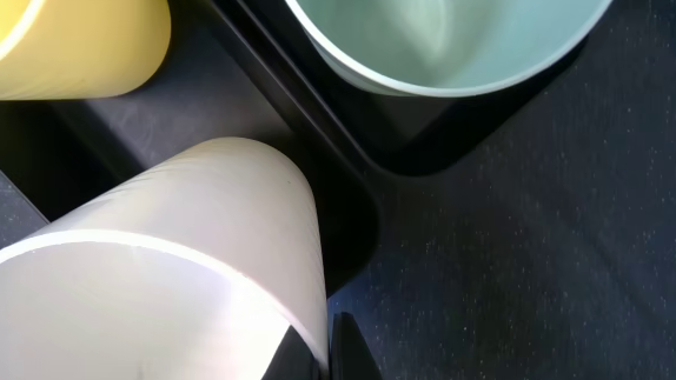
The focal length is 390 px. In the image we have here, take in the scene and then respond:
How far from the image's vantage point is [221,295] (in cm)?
12.5

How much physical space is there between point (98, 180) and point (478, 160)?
15.7 centimetres

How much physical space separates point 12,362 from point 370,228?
12.2 centimetres

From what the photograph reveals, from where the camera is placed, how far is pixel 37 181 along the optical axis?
5.78 inches

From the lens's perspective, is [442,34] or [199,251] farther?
[442,34]

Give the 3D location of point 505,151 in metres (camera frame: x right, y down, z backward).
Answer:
(0.071, -0.016, -0.165)

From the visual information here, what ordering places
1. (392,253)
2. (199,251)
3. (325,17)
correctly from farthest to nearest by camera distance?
(392,253) → (325,17) → (199,251)

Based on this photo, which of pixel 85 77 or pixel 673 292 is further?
pixel 673 292

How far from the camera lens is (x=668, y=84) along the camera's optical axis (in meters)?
0.17

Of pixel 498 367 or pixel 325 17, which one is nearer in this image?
pixel 325 17

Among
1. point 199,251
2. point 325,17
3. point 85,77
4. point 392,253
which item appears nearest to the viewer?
point 199,251

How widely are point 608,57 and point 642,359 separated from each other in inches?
5.41

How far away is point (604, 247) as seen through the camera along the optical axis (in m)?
0.17

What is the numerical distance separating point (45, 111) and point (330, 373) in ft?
0.50

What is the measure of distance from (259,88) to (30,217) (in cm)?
11.1

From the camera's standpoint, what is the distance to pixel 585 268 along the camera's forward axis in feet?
0.57

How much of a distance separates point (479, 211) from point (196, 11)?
0.14 meters

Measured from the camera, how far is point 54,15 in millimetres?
71

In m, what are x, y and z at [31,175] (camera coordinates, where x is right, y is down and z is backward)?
(-0.121, -0.006, -0.146)

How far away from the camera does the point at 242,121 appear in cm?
15.4

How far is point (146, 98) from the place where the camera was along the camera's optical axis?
0.15 metres

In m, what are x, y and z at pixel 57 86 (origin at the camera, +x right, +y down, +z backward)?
(-0.073, -0.027, -0.097)

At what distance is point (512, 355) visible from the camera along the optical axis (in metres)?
0.18
